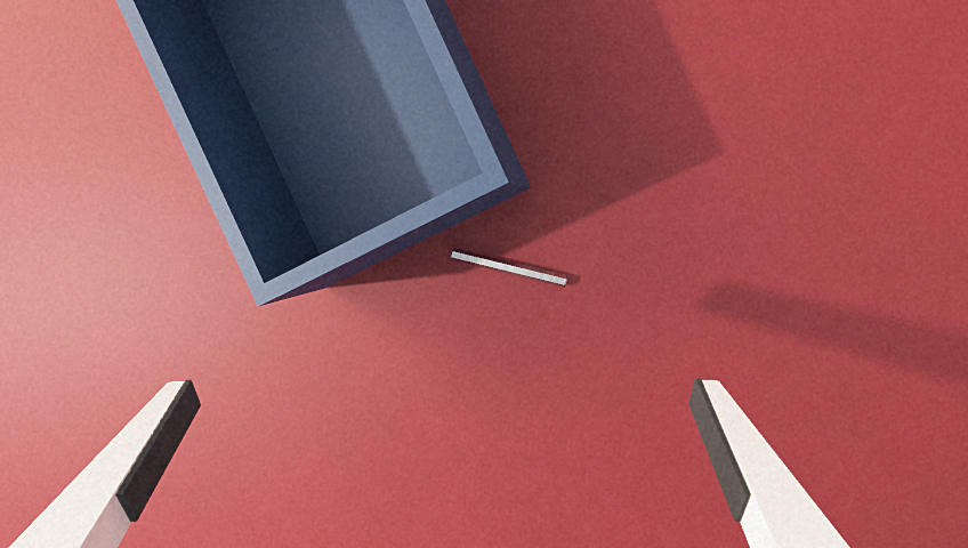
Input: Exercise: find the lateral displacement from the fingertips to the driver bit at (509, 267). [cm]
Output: 1.7 cm right
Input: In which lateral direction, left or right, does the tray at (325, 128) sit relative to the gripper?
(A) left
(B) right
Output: A
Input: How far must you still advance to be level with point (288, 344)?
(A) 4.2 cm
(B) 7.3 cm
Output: B
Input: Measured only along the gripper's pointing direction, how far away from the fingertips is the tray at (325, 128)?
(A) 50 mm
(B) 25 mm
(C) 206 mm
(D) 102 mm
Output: D
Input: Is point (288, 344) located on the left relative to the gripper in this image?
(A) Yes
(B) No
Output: A
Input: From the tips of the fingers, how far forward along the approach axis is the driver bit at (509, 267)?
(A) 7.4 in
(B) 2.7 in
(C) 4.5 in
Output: B
